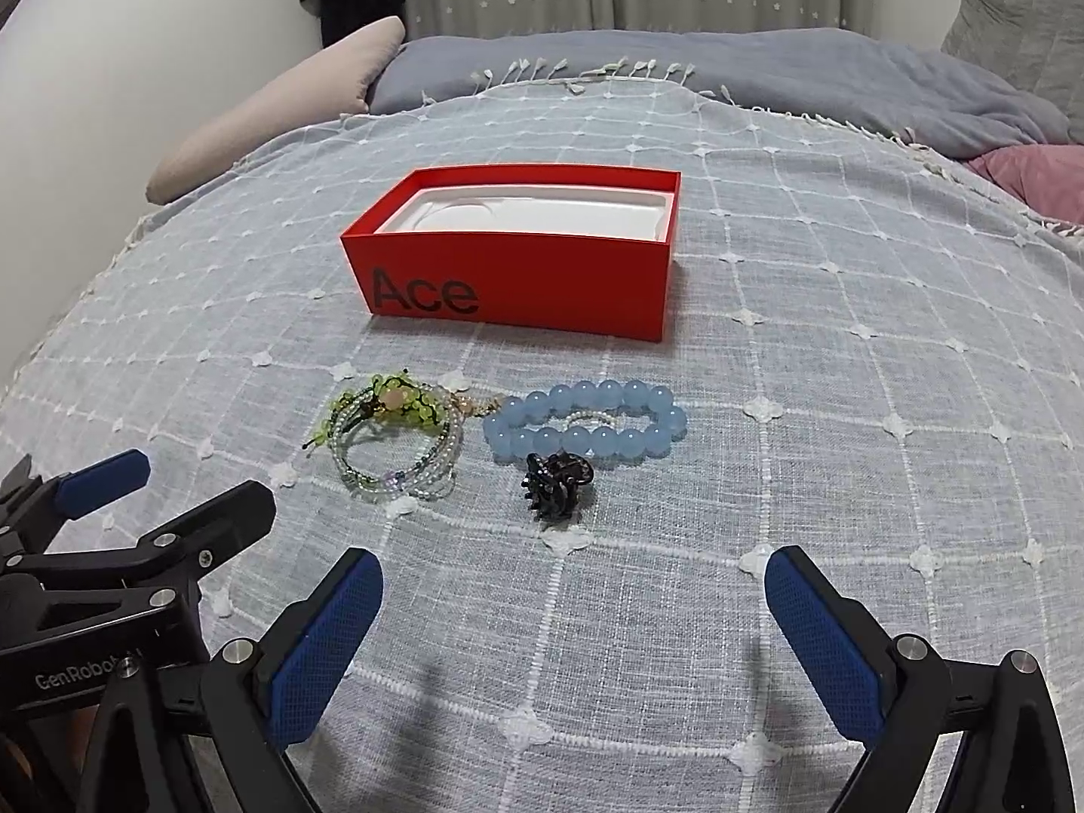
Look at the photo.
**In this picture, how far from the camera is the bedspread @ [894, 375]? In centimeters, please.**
20.4

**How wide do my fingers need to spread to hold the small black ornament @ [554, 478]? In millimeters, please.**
21

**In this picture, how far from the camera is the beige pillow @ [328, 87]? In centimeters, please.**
63.9

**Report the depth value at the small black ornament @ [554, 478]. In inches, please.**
6.5

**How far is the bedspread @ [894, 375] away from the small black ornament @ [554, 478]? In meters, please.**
0.185

